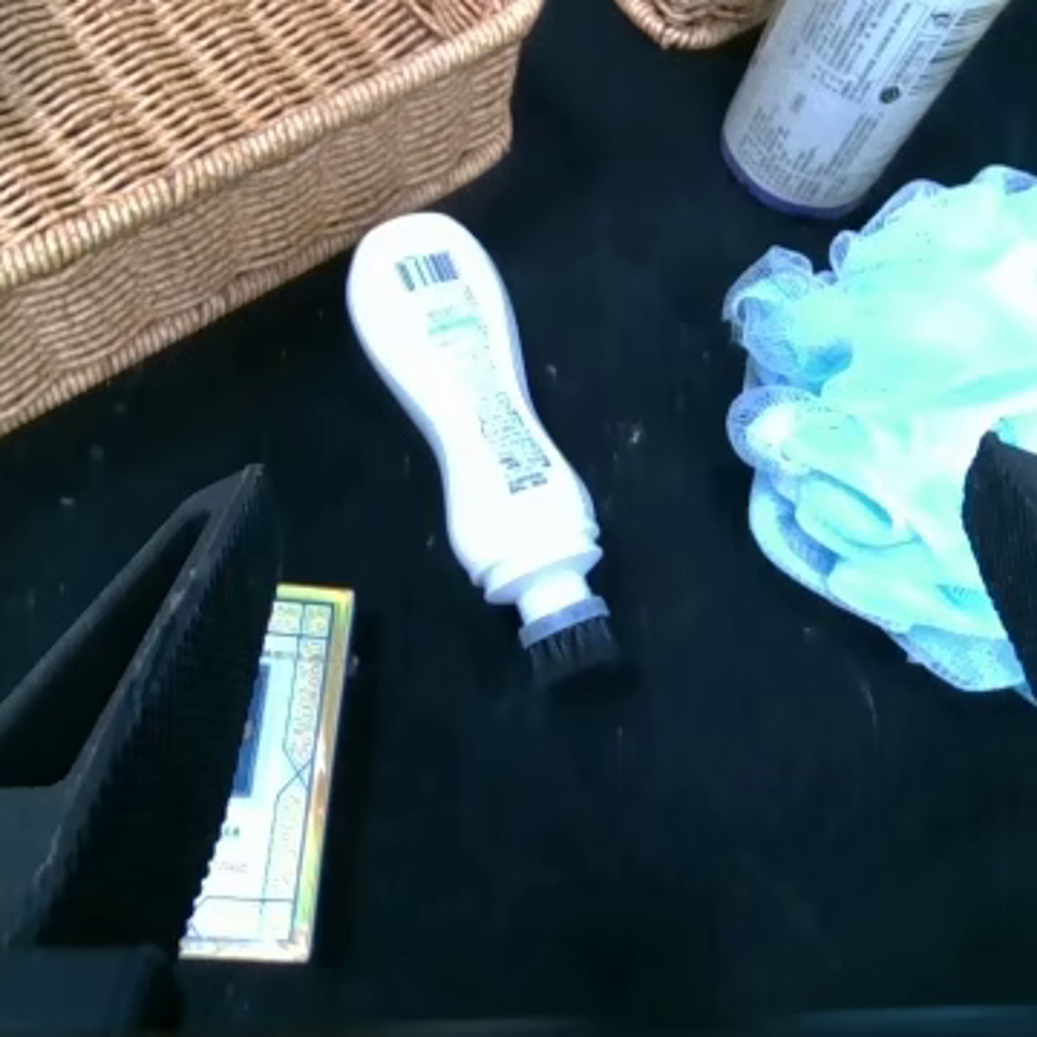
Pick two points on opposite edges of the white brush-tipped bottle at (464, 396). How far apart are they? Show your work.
Real size ≈ 14.7 cm
Opposite edges: (393, 220), (575, 668)
Size in the image = √((575 − 393)² + (668 − 220)²) = 484 px
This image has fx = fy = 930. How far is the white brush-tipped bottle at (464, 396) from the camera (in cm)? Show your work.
Distance from the camera = focal length × real size / size in the image = 930 × 14.7 / 484 = 28.2 cm
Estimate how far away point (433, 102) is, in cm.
28.5
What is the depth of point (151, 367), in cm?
29.4
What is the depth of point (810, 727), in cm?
28.8
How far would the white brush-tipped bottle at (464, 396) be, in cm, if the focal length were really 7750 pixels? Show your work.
Distance from the camera = focal length × real size / size in the image = 7750 × 14.7 / 484 = 235.4 cm
